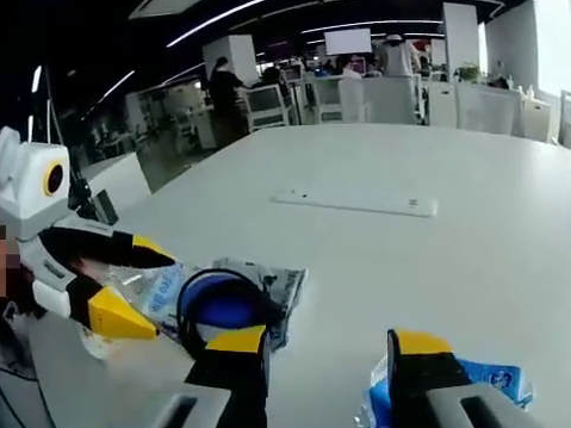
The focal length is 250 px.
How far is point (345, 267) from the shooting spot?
30.2cm

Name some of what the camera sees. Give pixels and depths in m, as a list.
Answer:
- blue snack pack (380, 410): 0.132 m
- flat white strip (354, 204): 0.421 m
- white table (470, 240): 0.280 m

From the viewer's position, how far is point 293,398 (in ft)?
0.580

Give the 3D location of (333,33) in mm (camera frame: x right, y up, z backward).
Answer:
(515, 2347, -2608)

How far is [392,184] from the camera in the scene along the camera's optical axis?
1.490ft

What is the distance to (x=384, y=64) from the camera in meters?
2.115

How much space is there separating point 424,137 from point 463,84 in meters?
0.778

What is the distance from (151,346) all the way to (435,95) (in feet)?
10.005

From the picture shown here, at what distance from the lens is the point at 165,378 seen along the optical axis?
0.689 feet

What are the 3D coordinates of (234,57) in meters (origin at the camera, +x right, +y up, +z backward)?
(-1.207, 3.289, -4.526)

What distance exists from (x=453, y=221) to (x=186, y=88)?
19.725ft

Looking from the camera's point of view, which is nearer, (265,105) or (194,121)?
(265,105)

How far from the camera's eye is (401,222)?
351mm

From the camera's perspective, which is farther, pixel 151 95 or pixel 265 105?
pixel 151 95

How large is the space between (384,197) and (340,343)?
0.286 m

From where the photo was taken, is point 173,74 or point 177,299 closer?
point 177,299

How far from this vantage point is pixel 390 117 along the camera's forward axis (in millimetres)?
1419

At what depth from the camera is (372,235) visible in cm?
34.0
